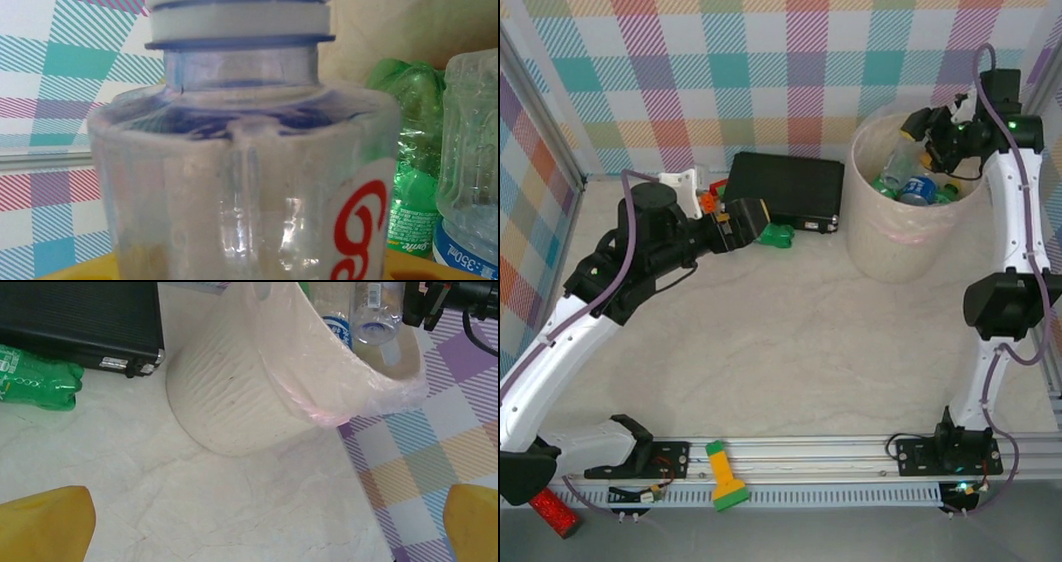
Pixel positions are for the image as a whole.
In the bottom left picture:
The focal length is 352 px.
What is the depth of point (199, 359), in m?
0.47
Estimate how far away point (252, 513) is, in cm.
53.6
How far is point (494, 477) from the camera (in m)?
0.65
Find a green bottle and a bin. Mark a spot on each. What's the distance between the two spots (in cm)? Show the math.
Green bottle: at (29, 385), depth ≈ 37.3 cm
Bin: at (226, 398), depth ≈ 44.6 cm
Difference in the image plane ≈ 20.4 cm
Depth difference = 44.6 - 37.3 = 7.3 cm
Straight-line distance = √(difference in the image plane² + depth difference²) = √(20.4² + 7.3²) = 21.7 cm
